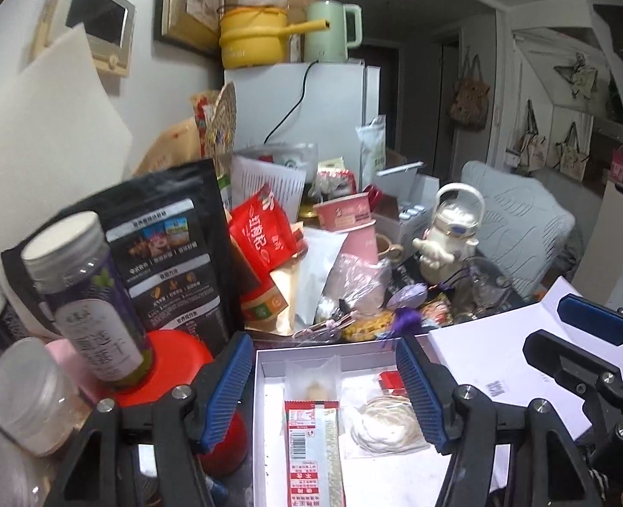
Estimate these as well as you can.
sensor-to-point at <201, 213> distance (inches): 9.5
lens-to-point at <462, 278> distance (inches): 14.3
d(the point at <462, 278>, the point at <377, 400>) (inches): 8.6
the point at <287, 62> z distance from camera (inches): 30.6
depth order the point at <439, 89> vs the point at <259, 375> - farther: point at <439, 89>
